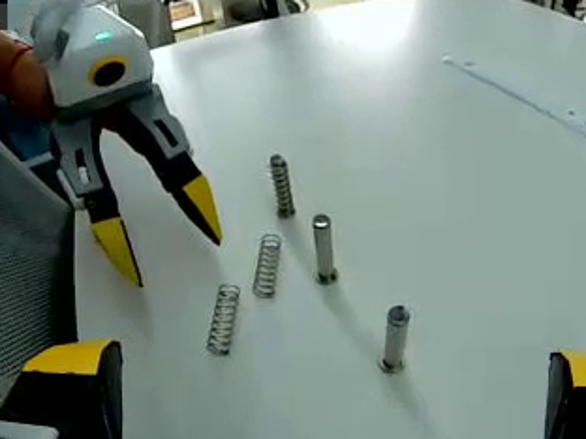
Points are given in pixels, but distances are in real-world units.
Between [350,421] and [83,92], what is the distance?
263mm

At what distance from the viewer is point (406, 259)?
0.295 metres

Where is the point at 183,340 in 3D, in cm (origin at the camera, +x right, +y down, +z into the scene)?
(-7.7, 8.6, 26.4)

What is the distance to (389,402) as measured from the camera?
21.6cm

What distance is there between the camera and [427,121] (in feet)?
1.447

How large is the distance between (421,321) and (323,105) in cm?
32.2

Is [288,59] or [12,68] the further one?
[288,59]

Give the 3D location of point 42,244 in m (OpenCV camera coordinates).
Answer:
(-0.237, 0.032, 0.324)

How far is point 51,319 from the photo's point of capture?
0.935 feet

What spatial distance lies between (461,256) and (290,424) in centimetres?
17.8

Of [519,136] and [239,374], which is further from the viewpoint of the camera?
[519,136]

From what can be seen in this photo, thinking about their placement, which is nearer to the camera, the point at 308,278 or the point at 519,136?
the point at 308,278

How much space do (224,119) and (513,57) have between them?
0.508 m

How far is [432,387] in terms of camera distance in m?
0.218

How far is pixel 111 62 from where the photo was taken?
222mm

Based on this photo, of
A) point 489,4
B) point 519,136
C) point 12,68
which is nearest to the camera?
point 12,68

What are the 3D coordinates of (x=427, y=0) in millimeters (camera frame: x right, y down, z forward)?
(357, -580, 906)

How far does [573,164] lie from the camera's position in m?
0.351

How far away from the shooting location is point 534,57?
57.6cm

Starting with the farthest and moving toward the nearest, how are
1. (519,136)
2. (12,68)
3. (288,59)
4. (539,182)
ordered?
1. (288,59)
2. (519,136)
3. (539,182)
4. (12,68)

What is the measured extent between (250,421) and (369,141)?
12.14 inches

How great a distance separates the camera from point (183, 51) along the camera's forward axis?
0.738m

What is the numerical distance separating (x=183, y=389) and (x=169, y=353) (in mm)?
30
